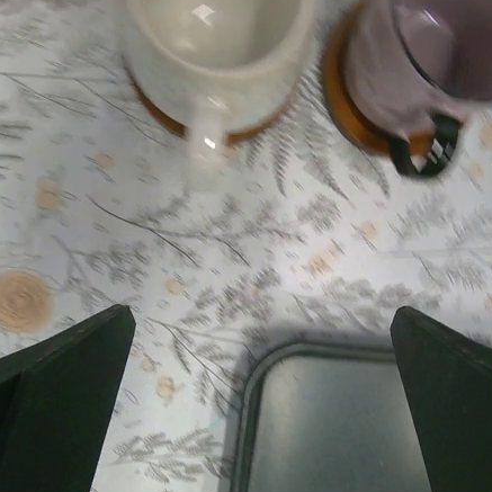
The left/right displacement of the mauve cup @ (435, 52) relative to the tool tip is 10.9 centimetres to the right.
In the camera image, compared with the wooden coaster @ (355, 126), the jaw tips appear lower.
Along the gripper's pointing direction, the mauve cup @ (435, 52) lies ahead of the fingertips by 20.1 centimetres.
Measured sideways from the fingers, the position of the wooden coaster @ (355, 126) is 5.7 centimetres to the right.
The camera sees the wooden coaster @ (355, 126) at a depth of 27.9 centimetres.
